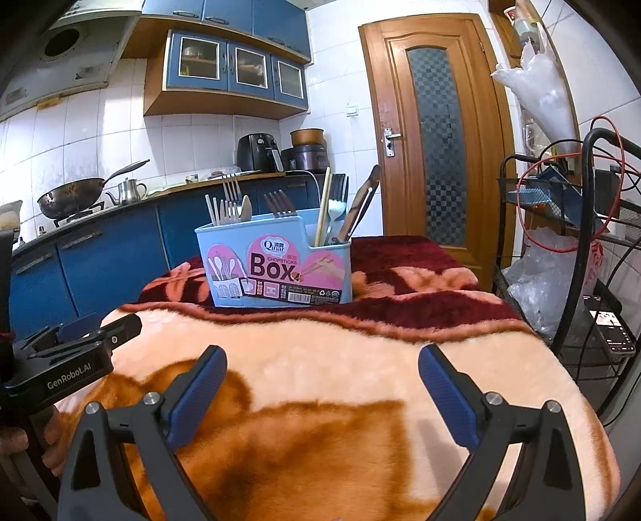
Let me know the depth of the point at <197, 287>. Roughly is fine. Close to 37 cm.
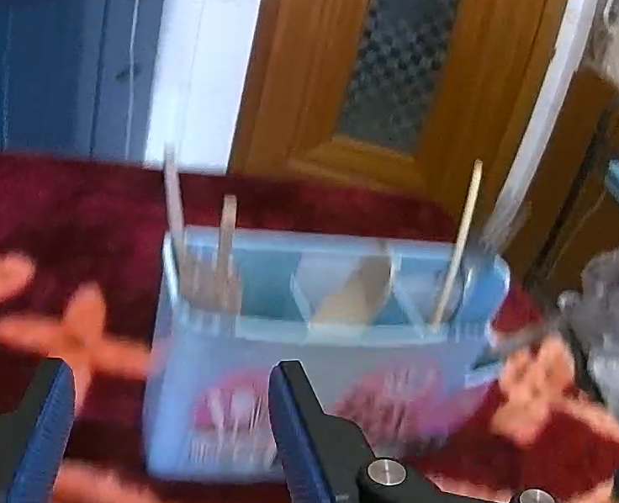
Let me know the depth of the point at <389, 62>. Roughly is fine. Close to 140 cm.
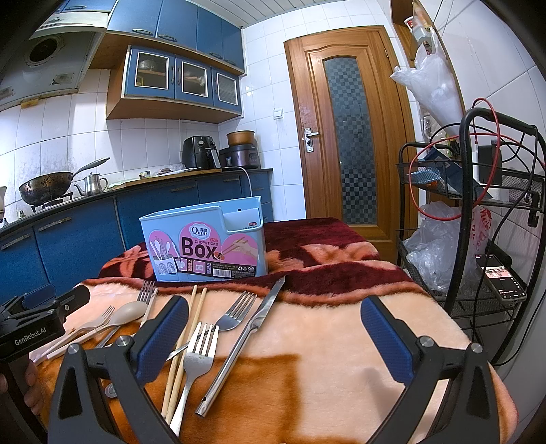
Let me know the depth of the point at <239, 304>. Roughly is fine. Close to 22 cm.
